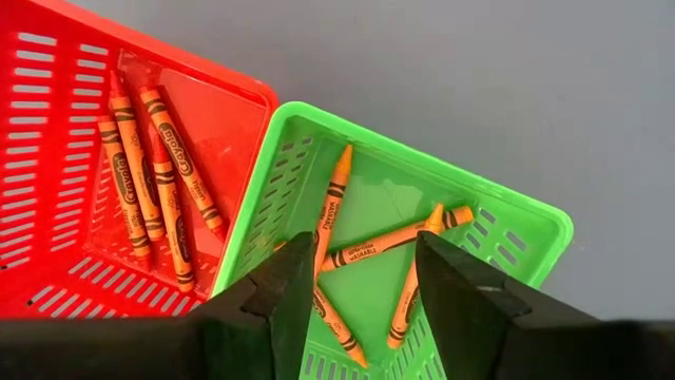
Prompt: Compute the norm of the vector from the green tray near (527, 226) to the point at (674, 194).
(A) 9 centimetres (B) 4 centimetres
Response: A

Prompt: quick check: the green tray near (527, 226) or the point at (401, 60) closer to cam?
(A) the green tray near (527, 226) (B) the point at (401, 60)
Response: A

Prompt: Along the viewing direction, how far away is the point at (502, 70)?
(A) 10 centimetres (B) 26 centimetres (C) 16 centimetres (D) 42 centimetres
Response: C

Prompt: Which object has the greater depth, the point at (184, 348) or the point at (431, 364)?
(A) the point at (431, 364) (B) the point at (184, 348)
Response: A

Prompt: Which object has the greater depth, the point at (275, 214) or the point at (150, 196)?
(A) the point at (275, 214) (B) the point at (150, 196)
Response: B

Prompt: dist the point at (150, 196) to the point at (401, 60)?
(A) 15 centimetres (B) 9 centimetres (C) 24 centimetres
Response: A

